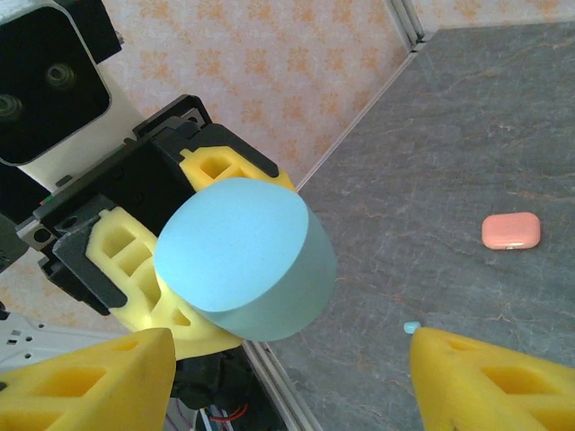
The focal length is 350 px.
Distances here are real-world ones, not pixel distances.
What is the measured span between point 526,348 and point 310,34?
2.145ft

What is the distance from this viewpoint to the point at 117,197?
5.86 inches

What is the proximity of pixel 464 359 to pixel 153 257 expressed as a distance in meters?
0.092

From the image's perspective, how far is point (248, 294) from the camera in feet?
0.305

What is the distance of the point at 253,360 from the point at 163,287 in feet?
1.612

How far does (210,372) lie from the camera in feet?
1.512

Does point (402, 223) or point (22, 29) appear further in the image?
point (402, 223)

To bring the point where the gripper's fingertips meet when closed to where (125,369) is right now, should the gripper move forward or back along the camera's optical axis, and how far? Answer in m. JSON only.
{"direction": "back", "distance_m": 0.025}

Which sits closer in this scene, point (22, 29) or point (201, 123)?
point (22, 29)

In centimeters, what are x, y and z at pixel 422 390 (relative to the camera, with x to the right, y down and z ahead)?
(3.3, 4.4, 8.6)

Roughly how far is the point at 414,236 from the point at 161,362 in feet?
1.546

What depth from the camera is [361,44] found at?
78.2 cm

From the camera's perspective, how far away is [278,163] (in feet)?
2.612

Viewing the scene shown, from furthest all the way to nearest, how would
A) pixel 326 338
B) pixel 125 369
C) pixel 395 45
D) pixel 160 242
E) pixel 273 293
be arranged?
pixel 395 45 > pixel 326 338 > pixel 160 242 > pixel 273 293 > pixel 125 369

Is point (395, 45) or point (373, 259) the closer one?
point (373, 259)

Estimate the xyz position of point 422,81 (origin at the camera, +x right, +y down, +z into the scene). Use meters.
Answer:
(0.260, -0.260, 0.691)

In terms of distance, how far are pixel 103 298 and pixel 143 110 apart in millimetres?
586

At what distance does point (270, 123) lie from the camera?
750 mm

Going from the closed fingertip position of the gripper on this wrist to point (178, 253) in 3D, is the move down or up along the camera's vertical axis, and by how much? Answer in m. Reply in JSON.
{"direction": "up", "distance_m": 0.022}

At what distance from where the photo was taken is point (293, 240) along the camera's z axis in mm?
97

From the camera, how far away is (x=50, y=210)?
13.1cm

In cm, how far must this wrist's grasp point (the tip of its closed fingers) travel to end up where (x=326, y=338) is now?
43.7

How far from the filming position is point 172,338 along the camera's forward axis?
3.62 inches

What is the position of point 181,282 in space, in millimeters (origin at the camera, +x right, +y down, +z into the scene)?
(-32, 21, 103)

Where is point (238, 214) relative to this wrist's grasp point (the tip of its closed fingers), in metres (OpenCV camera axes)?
(-0.017, -0.035, 0.016)

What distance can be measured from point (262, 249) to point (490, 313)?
387mm

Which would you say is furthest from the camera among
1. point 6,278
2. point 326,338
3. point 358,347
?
point 6,278
